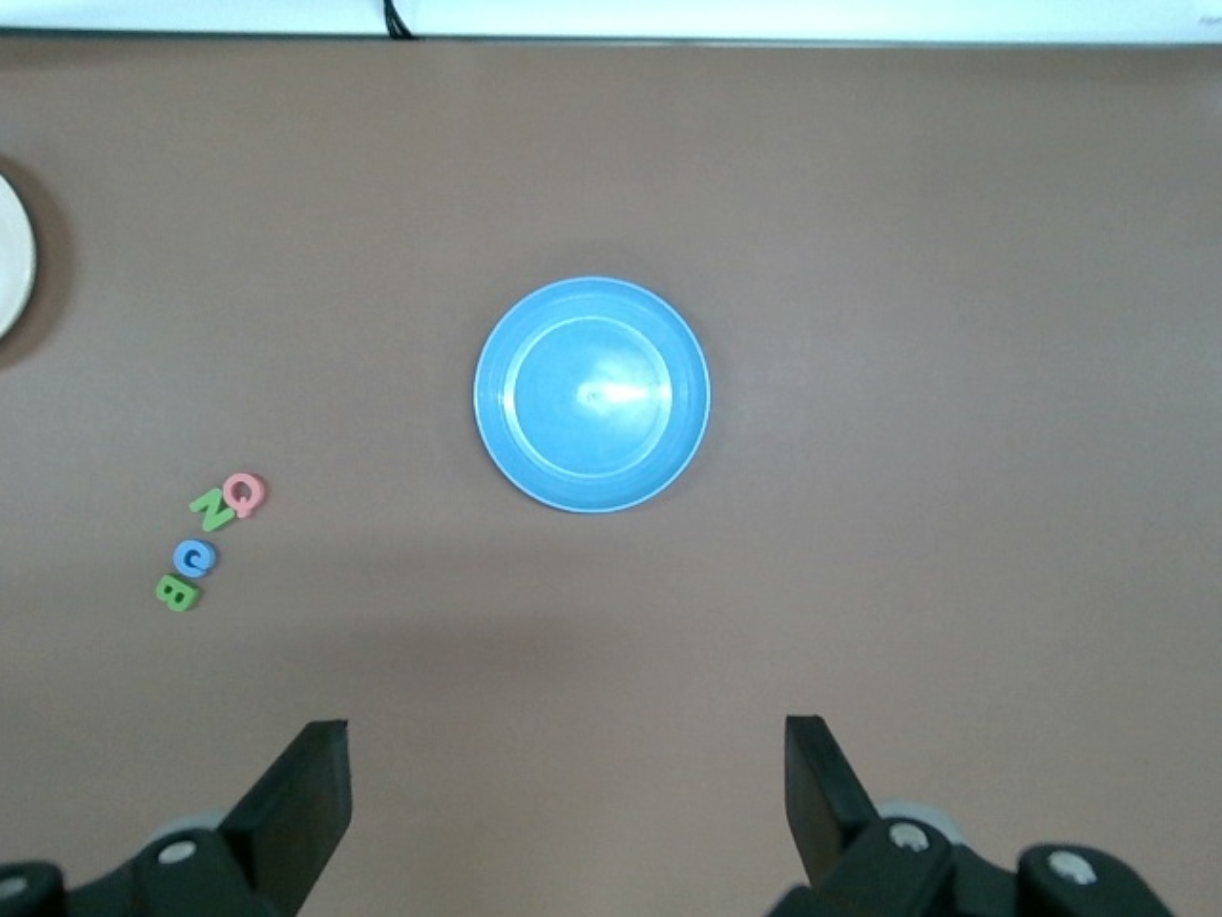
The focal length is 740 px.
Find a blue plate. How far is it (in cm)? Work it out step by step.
Location: (592, 373)
Opposite edges: (474, 394), (709, 394)
Apparent size = 709 - 474 = 235 px
Real size: about 19.9 cm
Distance = focal length * real size / apparent size = 740 * 19.9 / 235 = 62.7 cm
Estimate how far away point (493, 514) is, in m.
0.648
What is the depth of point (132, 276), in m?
0.643
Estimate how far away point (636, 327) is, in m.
0.639
